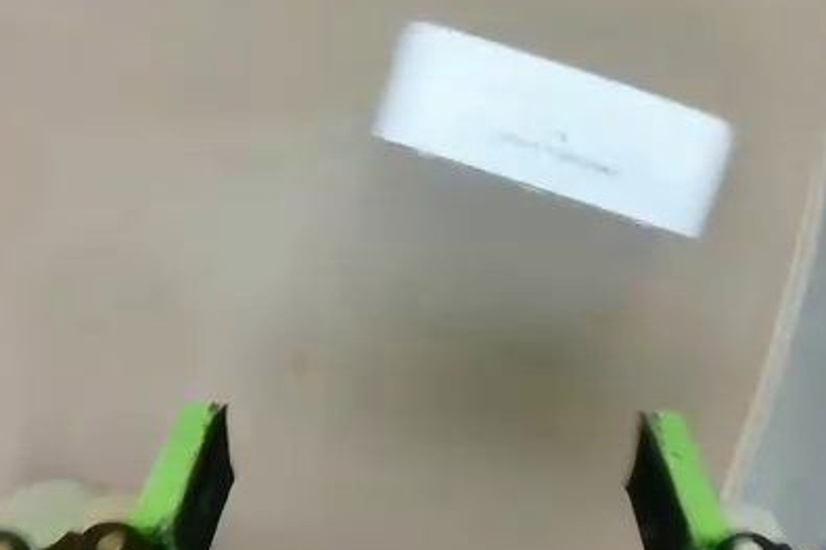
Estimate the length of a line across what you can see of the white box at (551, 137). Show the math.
Actual span ≈ 4.8 cm
Edges: (535, 189), (574, 68)
Apparent span = sqrt((574 - 535)^2 + (189 - 68)^2) = 127 px
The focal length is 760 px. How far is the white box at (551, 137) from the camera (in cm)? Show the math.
Depth = focal length * actual span / apparent span = 760 * 4.8 / 127 = 28.7 cm
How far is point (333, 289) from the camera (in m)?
0.348
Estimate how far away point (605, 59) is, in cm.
34.4
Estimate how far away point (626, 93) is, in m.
0.274
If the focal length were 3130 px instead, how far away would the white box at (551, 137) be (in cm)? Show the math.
Depth = focal length * actual span / apparent span = 3130 * 4.8 / 127 = 118.3 cm
